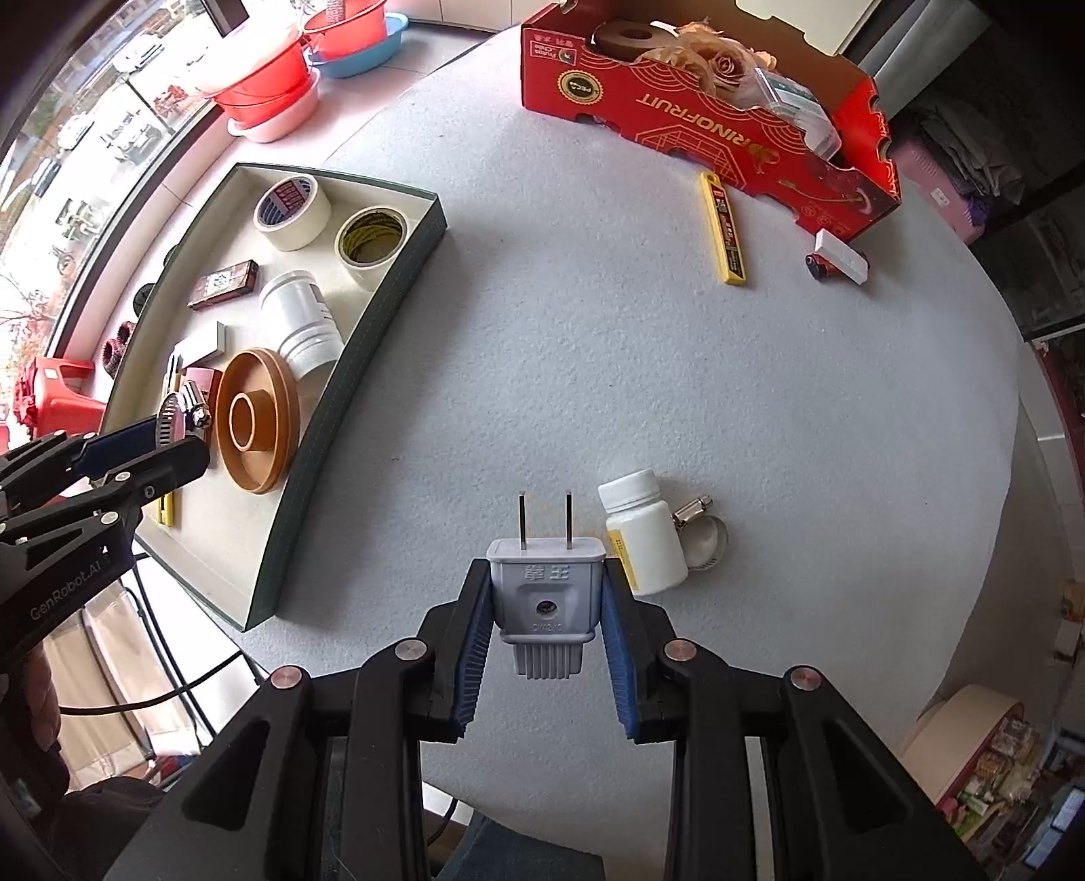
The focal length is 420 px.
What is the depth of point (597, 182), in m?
0.25
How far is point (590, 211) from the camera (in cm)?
24.5
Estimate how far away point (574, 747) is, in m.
0.22
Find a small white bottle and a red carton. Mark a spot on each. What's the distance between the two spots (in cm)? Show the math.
Small white bottle: pixel (642, 530), depth ≈ 20.2 cm
Red carton: pixel (672, 127), depth ≈ 21.9 cm
Offset across the image ≈ 27.8 cm
Depth offset = 21.9 − 20.2 = 1.7 cm
Total distance = √(offset across the image² + depth offset²) = √(27.8² + 1.7²) = 27.9 cm
